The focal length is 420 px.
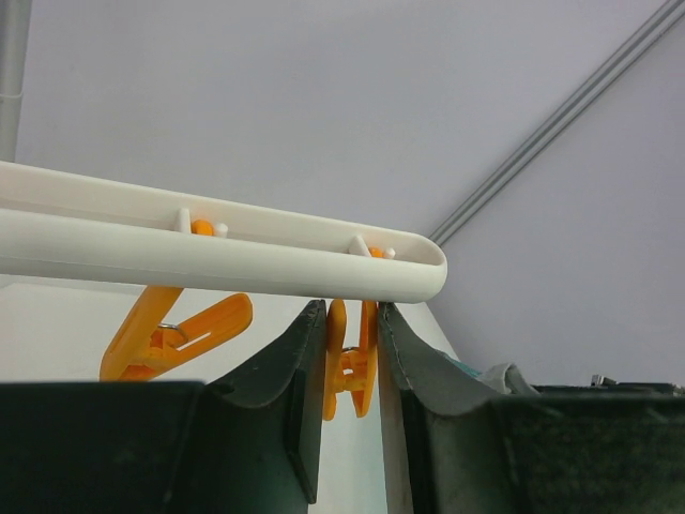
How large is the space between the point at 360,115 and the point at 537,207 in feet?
1.52

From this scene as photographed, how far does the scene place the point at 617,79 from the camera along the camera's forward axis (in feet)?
2.48

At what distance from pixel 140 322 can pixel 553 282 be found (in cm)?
84.5

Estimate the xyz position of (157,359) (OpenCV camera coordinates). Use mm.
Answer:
(-61, 32, 133)

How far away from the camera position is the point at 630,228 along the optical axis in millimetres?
729

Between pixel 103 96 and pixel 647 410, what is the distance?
1.680ft

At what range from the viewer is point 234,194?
0.62 meters

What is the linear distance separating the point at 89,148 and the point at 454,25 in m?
0.47

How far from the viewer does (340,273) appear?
0.375ft

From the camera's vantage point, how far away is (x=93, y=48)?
38.7 cm

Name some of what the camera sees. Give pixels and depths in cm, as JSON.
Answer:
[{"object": "orange clip", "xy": [351, 359], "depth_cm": 14.5}]

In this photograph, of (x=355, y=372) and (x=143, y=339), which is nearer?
(x=143, y=339)

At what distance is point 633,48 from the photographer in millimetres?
726

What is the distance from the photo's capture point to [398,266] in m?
0.12

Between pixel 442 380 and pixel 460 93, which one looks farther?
pixel 460 93

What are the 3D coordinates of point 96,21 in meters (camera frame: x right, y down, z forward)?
(-0.225, -0.211, 0.371)

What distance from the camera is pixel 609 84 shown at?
762 millimetres

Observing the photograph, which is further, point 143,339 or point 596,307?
point 596,307
